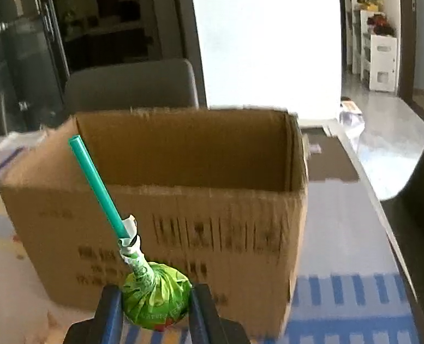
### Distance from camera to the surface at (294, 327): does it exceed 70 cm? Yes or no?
No

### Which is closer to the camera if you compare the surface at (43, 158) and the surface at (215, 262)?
The surface at (215, 262)

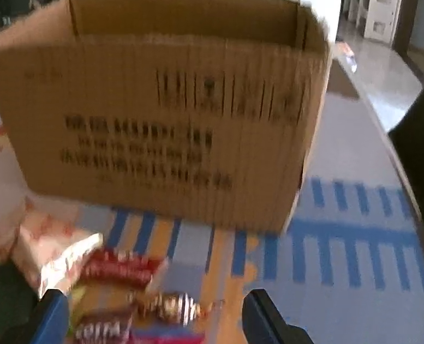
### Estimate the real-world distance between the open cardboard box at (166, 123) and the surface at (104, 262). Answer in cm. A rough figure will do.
11 cm

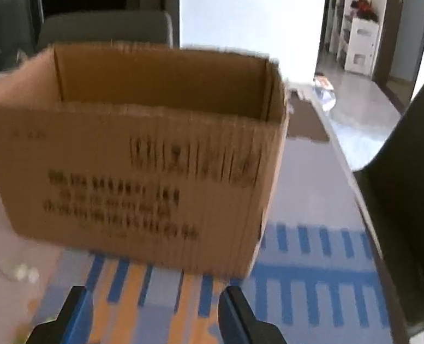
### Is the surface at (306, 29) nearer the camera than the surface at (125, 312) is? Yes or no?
No

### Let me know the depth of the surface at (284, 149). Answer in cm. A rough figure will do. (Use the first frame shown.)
32 cm

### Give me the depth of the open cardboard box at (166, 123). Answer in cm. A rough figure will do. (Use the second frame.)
20 cm

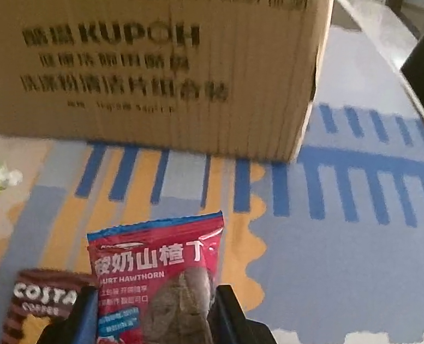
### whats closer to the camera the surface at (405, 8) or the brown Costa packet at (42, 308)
The brown Costa packet at (42, 308)

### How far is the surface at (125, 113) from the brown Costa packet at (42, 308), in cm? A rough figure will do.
13 cm

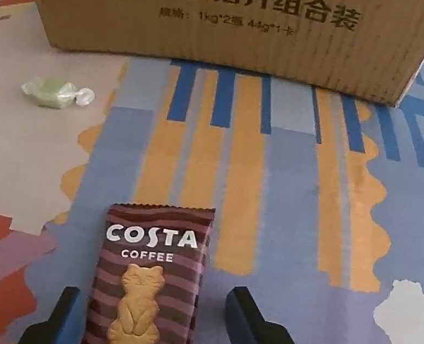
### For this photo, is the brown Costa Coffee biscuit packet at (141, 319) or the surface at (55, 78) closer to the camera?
The brown Costa Coffee biscuit packet at (141, 319)

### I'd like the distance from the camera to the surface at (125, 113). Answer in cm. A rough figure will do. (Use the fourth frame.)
20 cm

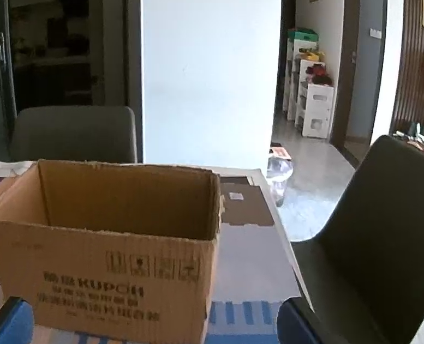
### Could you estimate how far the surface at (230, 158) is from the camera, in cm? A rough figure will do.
161 cm

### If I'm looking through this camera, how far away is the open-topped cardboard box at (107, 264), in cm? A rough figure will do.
28 cm

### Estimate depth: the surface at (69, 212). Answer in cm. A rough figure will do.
42 cm

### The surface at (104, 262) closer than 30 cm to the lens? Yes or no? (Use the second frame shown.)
Yes

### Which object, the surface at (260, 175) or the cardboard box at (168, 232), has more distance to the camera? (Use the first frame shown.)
The surface at (260, 175)

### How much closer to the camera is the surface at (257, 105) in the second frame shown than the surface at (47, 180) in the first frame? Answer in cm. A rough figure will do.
11 cm

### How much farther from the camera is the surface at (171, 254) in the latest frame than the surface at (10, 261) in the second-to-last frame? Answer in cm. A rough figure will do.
14 cm

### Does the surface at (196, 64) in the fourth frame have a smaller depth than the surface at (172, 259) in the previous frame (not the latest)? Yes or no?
No

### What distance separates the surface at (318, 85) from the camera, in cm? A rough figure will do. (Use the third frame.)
206 cm

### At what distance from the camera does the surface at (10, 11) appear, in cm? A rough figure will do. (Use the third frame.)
144 cm

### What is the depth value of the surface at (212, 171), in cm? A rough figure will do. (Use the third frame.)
21 cm

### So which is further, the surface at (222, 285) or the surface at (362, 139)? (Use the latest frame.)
The surface at (362, 139)

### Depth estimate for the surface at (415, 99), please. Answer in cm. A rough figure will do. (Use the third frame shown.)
68 cm

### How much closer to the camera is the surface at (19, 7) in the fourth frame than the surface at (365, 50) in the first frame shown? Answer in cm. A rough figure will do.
309 cm

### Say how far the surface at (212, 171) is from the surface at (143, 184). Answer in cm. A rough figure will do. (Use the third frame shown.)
5 cm

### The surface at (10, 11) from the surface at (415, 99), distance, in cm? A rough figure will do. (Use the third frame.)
186 cm

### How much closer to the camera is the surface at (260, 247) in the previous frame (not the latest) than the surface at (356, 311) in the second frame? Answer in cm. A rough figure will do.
8 cm

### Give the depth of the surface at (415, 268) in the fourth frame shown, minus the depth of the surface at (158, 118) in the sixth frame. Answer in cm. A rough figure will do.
-134 cm

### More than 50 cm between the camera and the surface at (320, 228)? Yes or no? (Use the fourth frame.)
No

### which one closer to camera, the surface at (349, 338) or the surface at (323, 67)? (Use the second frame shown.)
The surface at (323, 67)

